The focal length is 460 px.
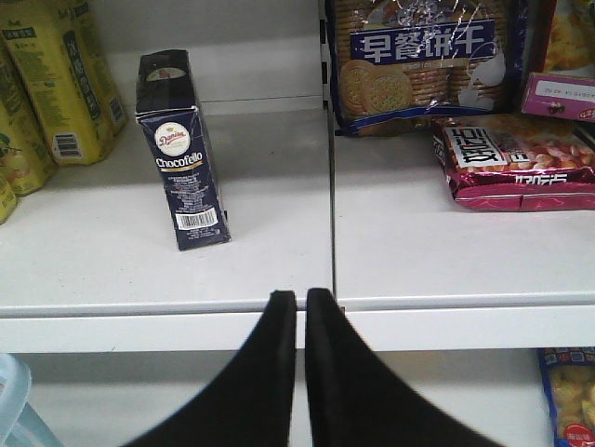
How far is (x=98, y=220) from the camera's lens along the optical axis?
0.424 meters

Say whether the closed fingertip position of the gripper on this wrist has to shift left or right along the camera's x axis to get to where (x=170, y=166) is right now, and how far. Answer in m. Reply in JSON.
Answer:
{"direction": "left", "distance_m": 0.089}

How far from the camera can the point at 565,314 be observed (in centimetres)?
28.6

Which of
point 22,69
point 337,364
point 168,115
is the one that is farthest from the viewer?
point 22,69

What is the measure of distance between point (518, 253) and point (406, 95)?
0.694ft

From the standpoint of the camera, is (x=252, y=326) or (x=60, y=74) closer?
(x=252, y=326)

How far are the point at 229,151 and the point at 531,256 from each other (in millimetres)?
324

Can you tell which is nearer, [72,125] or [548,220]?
[548,220]

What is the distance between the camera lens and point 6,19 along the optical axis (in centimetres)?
42.5

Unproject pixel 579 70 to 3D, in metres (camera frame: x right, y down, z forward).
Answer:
(0.299, -0.146, 0.489)

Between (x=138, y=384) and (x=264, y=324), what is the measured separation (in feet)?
1.982

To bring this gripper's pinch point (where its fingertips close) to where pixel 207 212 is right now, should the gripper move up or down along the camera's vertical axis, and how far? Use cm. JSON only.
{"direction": "up", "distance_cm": 2.6}

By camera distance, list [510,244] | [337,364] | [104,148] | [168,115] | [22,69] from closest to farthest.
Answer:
[337,364]
[168,115]
[510,244]
[22,69]
[104,148]

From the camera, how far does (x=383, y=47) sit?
457 millimetres

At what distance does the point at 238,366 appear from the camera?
0.080m

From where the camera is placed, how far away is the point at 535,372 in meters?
0.583

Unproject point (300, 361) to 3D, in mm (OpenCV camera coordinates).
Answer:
(1, 36, 108)

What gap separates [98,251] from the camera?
38.4 centimetres

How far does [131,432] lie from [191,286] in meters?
0.338

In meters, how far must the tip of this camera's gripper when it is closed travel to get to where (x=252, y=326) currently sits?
0.209

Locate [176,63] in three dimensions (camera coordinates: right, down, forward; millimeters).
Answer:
(-103, -122, 391)

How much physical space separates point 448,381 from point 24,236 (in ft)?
1.650

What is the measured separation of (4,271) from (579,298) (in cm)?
41.9

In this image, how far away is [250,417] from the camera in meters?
0.064

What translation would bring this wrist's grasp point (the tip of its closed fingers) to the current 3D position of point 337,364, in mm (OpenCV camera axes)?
(7, -3, -40)

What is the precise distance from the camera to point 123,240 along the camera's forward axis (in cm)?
39.3

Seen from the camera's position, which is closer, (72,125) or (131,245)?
(131,245)
